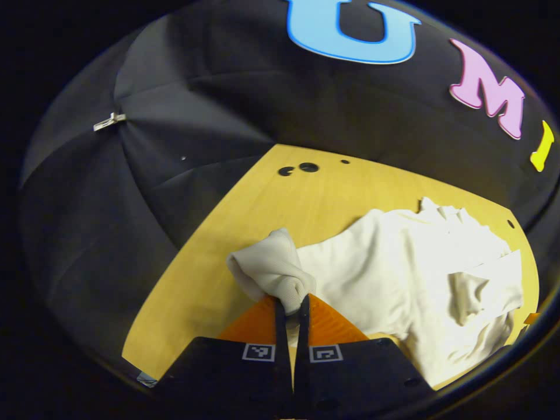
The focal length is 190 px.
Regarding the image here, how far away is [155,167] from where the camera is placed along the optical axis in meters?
0.46

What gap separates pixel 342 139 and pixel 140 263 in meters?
0.77

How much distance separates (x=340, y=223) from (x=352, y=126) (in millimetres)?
318

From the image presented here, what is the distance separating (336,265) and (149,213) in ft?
1.85

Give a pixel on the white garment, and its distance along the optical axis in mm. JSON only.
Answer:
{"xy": [406, 274], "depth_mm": 204}

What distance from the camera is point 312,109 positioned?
424mm

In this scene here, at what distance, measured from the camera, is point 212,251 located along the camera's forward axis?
0.29 metres

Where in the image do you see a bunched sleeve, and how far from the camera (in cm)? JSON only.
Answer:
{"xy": [272, 271], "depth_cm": 13.2}

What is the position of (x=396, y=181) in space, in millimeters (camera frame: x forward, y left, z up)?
(452, -331, 97)

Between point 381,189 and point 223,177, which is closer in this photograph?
point 381,189

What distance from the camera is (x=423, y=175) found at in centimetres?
47.6

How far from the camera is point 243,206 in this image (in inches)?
14.94

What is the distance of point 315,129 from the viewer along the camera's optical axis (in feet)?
1.57

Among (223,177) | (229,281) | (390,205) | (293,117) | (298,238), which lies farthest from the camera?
(223,177)

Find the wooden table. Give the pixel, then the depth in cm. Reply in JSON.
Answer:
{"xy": [296, 204], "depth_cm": 37.8}

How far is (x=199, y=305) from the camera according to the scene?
0.22 m

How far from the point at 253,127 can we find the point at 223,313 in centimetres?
53.4

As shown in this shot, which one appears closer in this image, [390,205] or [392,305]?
[392,305]

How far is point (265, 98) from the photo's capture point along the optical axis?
0.42 metres

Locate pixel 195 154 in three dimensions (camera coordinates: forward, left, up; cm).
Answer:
(51.8, 26.5, 19.4)
